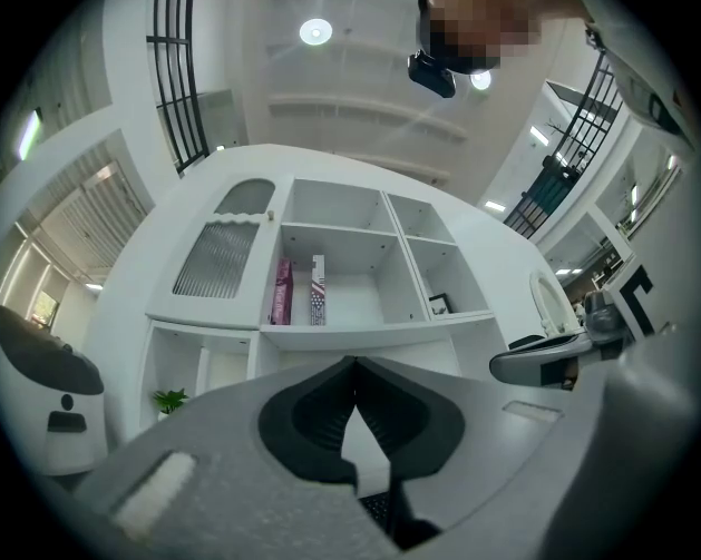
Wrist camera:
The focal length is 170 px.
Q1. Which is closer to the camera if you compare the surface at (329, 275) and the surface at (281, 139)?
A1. surface at (329, 275)

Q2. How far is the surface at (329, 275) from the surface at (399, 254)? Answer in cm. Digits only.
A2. 30.2

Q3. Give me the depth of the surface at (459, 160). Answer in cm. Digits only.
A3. 356.3

